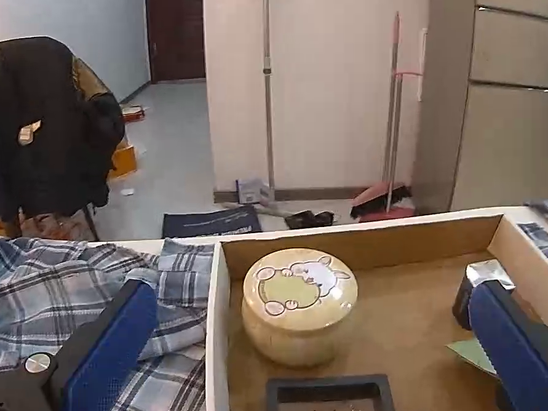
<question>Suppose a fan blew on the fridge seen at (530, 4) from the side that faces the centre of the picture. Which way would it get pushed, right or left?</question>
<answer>Right</answer>
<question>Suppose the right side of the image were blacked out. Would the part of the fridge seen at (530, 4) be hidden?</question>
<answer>Yes</answer>
